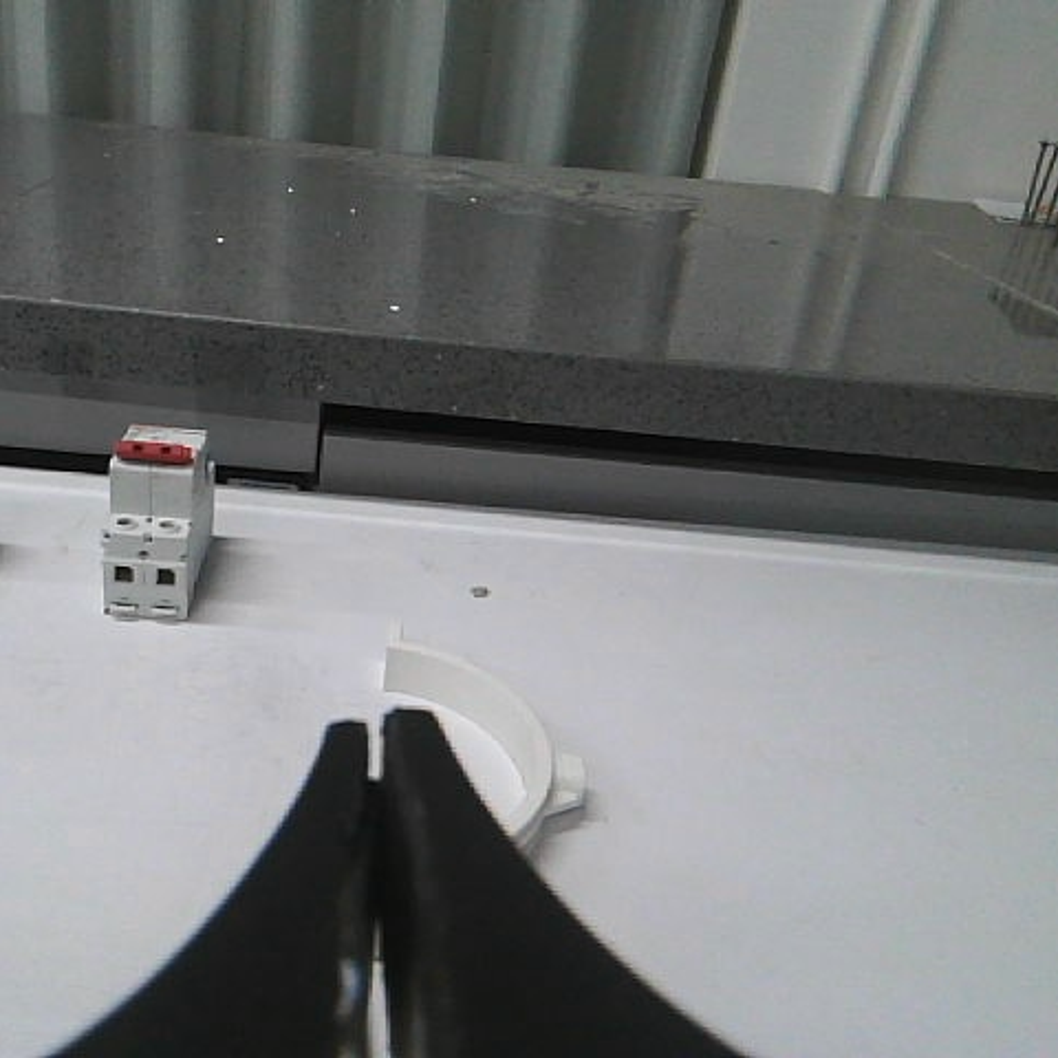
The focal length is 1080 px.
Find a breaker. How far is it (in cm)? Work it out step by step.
Position in the image: (157, 530)
Opposite edges: (157, 428), (157, 618)
Apparent size = 618 - 428 = 190 px
Actual size: about 8.2 cm
Depth = focal length * actual size / apparent size = 1080 * 8.2 / 190 = 46.6 cm
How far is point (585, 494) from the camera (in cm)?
59.6
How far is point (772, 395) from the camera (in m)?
0.544
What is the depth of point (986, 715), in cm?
45.9
